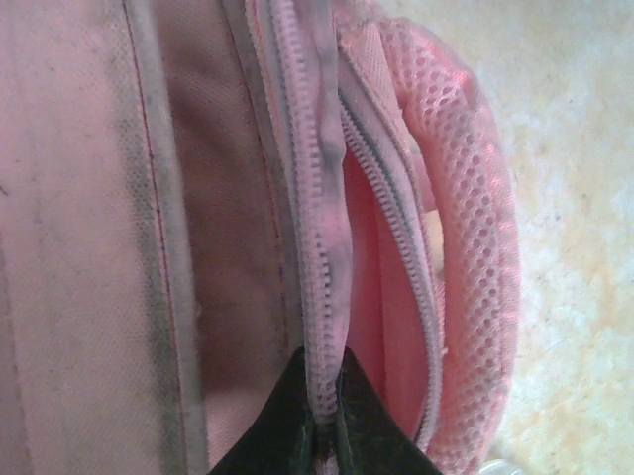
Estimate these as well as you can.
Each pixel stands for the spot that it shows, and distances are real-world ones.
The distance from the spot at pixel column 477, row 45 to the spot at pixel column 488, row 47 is 6 millimeters.
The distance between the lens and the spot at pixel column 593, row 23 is 193 millimeters.
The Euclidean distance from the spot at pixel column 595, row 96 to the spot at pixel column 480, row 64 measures 73 millimeters.
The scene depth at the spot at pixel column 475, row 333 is 101 millimeters.
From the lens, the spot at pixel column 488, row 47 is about 173 millimeters away.
